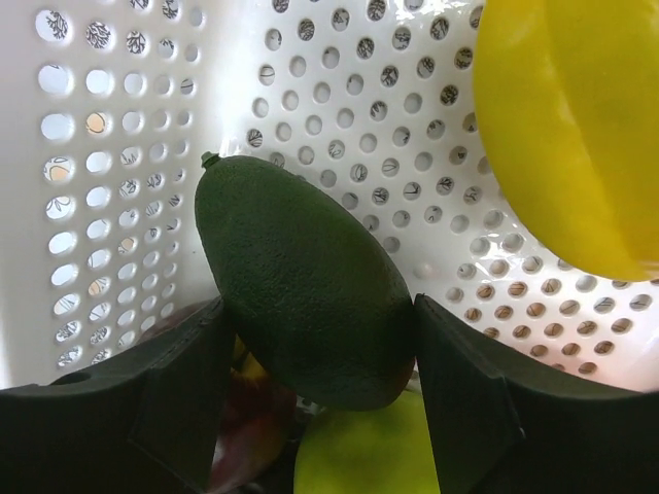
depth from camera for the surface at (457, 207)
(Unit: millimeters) ~151mm
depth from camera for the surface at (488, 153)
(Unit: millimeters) ~106mm
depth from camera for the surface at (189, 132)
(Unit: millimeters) ~150mm
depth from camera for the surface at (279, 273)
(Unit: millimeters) ~119mm
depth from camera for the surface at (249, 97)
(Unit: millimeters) ~149mm
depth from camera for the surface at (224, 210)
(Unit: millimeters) ~126mm
